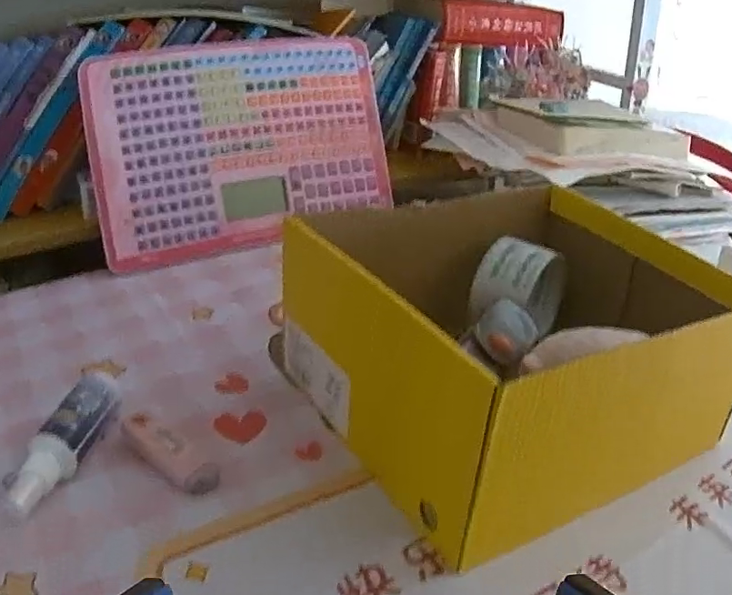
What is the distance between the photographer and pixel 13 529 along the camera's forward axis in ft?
1.08

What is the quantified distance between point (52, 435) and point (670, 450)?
37.4cm

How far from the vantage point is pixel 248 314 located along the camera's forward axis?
557mm

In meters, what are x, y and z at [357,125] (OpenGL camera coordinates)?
(-0.009, 0.191, -0.733)

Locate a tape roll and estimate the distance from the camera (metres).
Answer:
(517, 276), 0.476 metres

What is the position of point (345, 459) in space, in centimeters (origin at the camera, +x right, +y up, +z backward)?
(-1.2, -9.7, -39.9)

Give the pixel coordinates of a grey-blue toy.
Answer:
(506, 332)

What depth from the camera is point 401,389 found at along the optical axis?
33.9 centimetres

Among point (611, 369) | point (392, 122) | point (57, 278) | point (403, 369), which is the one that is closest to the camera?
point (611, 369)

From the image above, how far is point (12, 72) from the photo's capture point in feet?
1.93

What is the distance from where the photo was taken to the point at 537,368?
0.41 metres

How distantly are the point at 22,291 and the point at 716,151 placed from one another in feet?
3.69

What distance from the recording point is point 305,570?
0.32 metres

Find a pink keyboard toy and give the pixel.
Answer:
[235,145]

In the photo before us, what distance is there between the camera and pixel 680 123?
1.29 meters

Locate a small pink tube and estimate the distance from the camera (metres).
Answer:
[171,450], 0.375 metres

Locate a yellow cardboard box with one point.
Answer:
(601, 431)

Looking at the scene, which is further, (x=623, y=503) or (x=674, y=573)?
(x=623, y=503)

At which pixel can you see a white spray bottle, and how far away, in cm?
[65,440], 35.7 cm

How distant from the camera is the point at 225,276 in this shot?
619 mm

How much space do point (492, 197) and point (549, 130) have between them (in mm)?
272

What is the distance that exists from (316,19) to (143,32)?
22.5 cm

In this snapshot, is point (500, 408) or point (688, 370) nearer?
point (500, 408)
